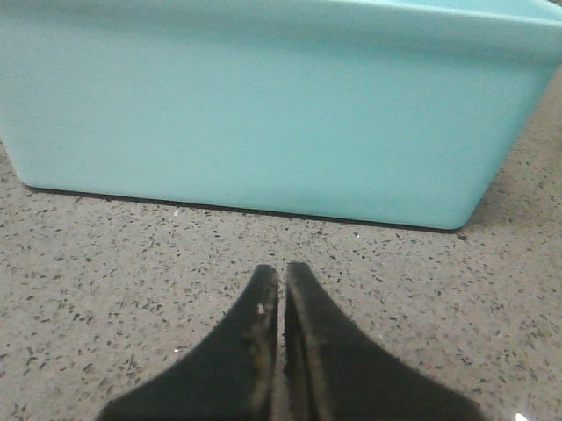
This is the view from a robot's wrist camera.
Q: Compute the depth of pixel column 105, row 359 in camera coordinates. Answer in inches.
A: around 5.8 in
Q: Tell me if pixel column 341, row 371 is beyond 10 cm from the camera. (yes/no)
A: no
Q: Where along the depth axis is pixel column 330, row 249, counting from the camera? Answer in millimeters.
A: around 200 mm
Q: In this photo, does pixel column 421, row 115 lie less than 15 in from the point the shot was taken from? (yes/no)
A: yes
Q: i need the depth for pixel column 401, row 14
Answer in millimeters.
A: around 149 mm
